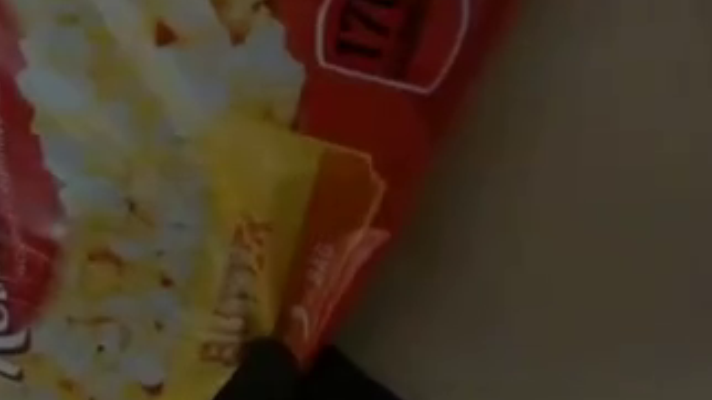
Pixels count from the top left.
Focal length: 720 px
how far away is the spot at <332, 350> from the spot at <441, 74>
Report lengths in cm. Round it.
4 cm.

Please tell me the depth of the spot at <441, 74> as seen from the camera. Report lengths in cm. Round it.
8 cm.

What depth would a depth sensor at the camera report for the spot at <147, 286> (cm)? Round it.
10 cm.

